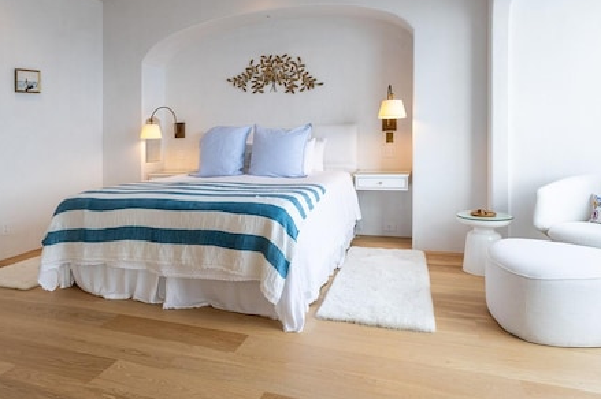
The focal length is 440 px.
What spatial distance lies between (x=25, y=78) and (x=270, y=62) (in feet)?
7.91

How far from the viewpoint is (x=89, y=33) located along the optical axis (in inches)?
181

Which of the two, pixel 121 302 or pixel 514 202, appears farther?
pixel 514 202

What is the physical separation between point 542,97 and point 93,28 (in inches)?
176

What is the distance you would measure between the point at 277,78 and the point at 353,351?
332cm

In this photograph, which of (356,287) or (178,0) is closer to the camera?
(356,287)

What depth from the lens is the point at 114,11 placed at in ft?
15.5

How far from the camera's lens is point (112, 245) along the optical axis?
8.64 feet

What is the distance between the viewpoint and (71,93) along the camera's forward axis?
437 cm

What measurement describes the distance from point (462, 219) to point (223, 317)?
6.20ft

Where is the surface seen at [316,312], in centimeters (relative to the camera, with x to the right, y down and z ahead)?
(9, 65, 257)

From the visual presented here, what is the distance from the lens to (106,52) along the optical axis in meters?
4.78

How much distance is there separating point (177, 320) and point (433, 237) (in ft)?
8.09

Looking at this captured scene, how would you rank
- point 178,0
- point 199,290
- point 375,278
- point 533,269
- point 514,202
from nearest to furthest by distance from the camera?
point 533,269
point 199,290
point 375,278
point 514,202
point 178,0

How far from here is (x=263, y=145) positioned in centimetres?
399

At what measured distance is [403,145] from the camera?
4484 mm

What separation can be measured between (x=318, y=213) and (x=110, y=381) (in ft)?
4.96

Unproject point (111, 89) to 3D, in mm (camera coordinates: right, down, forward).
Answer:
(-2168, -1263, 4794)

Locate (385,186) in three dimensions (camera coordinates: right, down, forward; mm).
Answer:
(749, -120, 4047)

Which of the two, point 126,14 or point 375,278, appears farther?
point 126,14

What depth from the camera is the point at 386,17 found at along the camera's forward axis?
13.6 ft

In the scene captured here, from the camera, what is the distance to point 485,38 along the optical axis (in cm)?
379

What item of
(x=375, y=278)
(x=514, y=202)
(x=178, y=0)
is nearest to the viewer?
(x=375, y=278)
